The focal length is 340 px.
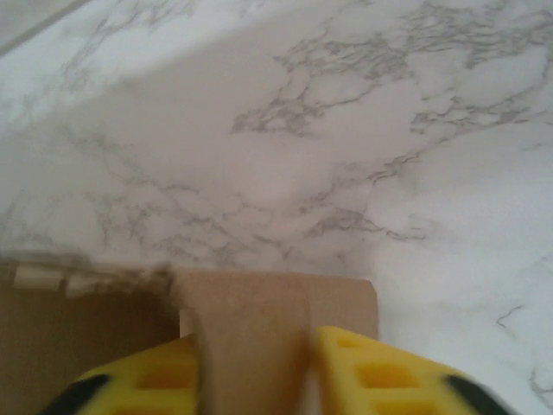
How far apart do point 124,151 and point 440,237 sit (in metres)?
0.243

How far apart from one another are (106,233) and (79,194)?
1.99 inches

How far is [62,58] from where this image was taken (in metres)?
0.329

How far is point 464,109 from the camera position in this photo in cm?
17.6

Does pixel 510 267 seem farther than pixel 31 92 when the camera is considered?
No

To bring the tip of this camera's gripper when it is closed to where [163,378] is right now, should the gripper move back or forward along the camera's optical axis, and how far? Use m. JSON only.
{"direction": "back", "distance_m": 0.022}

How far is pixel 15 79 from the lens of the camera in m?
0.362

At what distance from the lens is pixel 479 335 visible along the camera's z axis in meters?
0.164

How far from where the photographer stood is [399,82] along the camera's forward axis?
191 millimetres

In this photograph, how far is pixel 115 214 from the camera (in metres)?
0.278

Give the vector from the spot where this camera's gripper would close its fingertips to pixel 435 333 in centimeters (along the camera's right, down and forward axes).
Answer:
(8.0, 2.7, 7.9)

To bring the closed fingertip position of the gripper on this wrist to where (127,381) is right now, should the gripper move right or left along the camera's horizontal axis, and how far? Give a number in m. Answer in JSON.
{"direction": "left", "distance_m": 0.028}

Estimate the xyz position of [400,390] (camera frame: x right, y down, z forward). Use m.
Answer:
(0.022, 0.031, 0.059)

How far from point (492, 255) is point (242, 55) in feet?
0.651

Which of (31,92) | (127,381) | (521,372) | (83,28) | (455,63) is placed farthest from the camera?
(31,92)

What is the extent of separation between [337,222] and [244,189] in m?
0.067

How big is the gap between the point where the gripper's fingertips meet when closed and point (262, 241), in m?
0.127

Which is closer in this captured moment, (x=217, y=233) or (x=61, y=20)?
(x=217, y=233)

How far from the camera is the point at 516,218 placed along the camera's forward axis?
162 mm

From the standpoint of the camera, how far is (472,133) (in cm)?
17.3

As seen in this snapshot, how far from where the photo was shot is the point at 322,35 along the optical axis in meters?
0.214

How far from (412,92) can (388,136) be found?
27 mm

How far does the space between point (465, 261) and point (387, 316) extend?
4.9cm

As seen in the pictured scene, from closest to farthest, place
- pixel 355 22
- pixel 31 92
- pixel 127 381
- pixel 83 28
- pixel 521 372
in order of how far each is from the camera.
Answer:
pixel 127 381
pixel 521 372
pixel 355 22
pixel 83 28
pixel 31 92

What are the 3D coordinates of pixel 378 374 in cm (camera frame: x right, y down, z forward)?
(2.1, 3.4, 7.1)

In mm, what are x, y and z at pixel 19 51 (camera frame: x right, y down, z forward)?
(-276, -171, 363)

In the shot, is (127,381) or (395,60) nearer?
(127,381)
